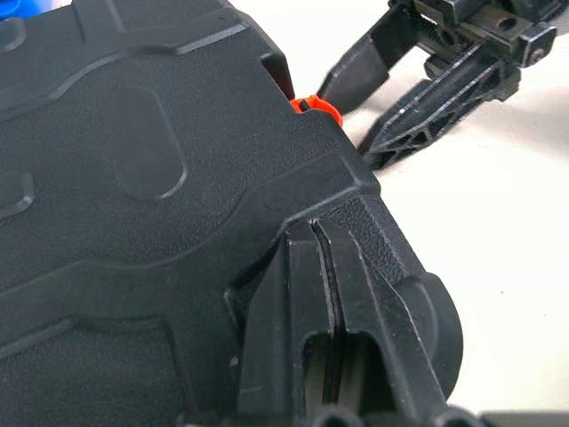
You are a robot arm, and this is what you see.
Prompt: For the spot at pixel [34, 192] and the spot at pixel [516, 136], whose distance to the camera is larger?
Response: the spot at pixel [516, 136]

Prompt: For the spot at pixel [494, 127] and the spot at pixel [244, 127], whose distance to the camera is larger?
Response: the spot at pixel [494, 127]

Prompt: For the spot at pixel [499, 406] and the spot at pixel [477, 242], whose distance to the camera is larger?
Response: the spot at pixel [477, 242]

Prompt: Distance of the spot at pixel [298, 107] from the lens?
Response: about 15.0 cm

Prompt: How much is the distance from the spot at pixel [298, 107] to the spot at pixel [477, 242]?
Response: about 9.6 cm

